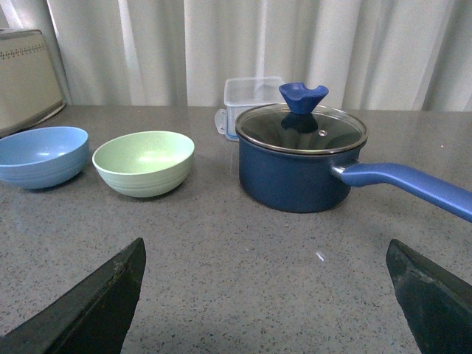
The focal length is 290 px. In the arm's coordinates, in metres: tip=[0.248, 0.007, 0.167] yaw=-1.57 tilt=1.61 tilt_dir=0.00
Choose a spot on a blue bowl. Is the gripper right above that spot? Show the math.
Blue bowl: at (32, 169)
Going straight down, the gripper lands: below the image
Gap right in the image ~ -0.273 m
Gap up in the image ~ 0.258 m
Image right, in the arm's axes = (cos(yaw), sin(yaw)) = (cos(-1.57), sin(-1.57)) = (0.001, -1.000)
Image up, in the arm's axes = (-sin(yaw), cos(yaw)) = (1.000, 0.001)
Move = gap right * image right + gap up * image up = -0.273 * (0.001, -1.000) + 0.258 * (1.000, 0.001) = (0.258, 0.273) m
Goal = tip + move = (0.248, 0.007) + (0.258, 0.273) = (0.506, 0.280) m
Length of the move = sqrt(0.258**2 + 0.273**2) = 0.376 m
Lined up (within 0.02 m)? 0.376 >= 0.02, so no
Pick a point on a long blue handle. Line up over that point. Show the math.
Long blue handle: at (446, 195)
Going straight down, the gripper lands: below the image
Gap right in the image ~ 0.162 m
Gap up in the image ~ 0.128 m
Image right, in the arm's axes = (cos(yaw), sin(yaw)) = (cos(-1.57), sin(-1.57)) = (0.001, -1.000)
Image up, in the arm's axes = (-sin(yaw), cos(yaw)) = (1.000, 0.001)
Move = gap right * image right + gap up * image up = 0.162 * (0.001, -1.000) + 0.128 * (1.000, 0.001) = (0.128, -0.162) m
Goal = tip + move = (0.248, 0.007) + (0.128, -0.162) = (0.376, -0.155) m
Length of the move = sqrt(0.128**2 + (-0.162)**2) = 0.206 m
Lined up before moving (within 0.02 m)? 0.206 >= 0.02, so no
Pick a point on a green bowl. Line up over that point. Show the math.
Green bowl: at (144, 164)
Going straight down, the gripper lands: below the image
Gap right in the image ~ -0.154 m
Gap up in the image ~ 0.335 m
Image right, in the arm's axes = (cos(yaw), sin(yaw)) = (cos(-1.57), sin(-1.57)) = (0.001, -1.000)
Image up, in the arm's axes = (-sin(yaw), cos(yaw)) = (1.000, 0.001)
Move = gap right * image right + gap up * image up = -0.154 * (0.001, -1.000) + 0.335 * (1.000, 0.001) = (0.335, 0.154) m
Goal = tip + move = (0.248, 0.007) + (0.335, 0.154) = (0.583, 0.161) m
Length of the move = sqrt(0.335**2 + 0.154**2) = 0.369 m
Lined up before moving (within 0.02 m)? 0.369 >= 0.02, so no
